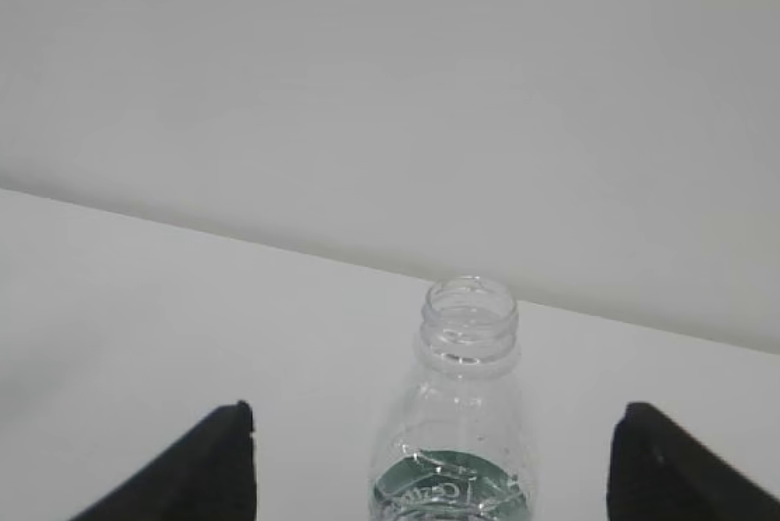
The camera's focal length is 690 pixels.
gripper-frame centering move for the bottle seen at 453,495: right 9 millimetres, then down 87 millimetres
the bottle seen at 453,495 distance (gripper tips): 119 millimetres
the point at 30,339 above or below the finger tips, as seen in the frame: above
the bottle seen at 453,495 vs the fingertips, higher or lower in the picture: lower
